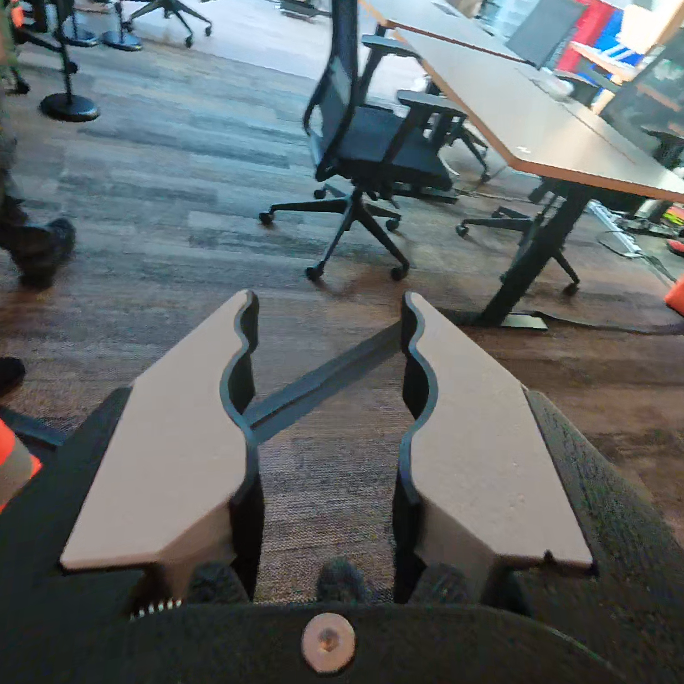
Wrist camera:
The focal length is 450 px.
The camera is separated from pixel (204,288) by 158 cm.
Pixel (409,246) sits 216 cm from the camera.
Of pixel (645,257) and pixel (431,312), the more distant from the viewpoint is pixel (645,257).
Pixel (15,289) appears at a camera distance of 135 cm.
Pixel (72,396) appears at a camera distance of 117 cm.
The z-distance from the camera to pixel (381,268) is 198 cm.
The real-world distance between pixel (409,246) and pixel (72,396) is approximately 155 cm.
